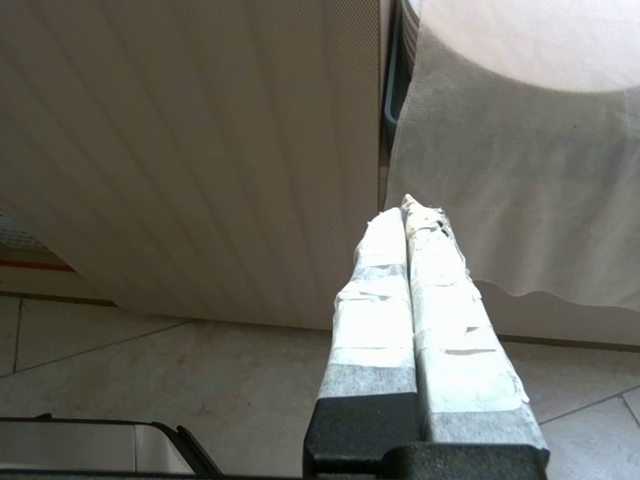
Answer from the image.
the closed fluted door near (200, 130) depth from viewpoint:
334 millimeters
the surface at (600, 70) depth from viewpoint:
299 millimeters
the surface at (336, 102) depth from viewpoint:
287 millimeters
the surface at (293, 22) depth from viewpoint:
243 millimeters
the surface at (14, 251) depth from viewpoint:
776 millimeters
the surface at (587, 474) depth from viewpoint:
565 millimeters
